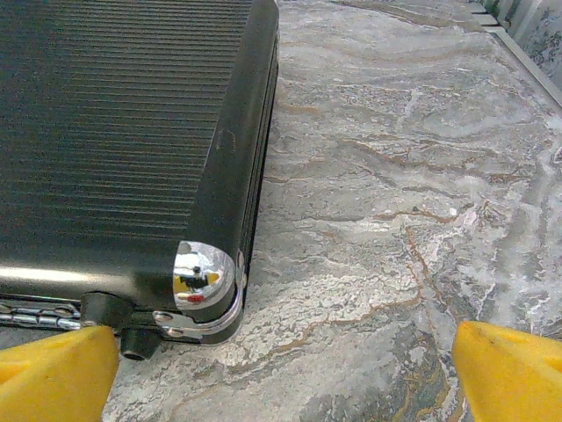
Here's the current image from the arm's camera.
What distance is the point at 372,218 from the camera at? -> Roughly 7.5 inches.
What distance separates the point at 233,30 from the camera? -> Depth: 7.1 inches.
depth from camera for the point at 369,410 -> It's 5.2 inches away.
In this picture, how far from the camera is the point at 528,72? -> Its depth is about 11.3 inches.
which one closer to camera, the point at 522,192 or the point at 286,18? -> The point at 522,192 is closest.
